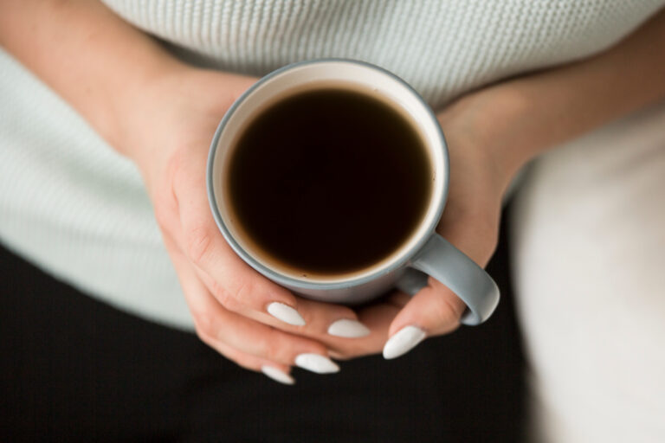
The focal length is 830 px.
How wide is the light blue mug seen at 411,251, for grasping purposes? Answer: Something like 0.08 m.
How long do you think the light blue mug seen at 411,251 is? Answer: Looks like 0.12 m.
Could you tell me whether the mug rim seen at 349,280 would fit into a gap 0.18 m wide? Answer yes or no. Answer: Yes
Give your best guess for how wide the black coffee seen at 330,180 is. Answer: About 0.08 m.
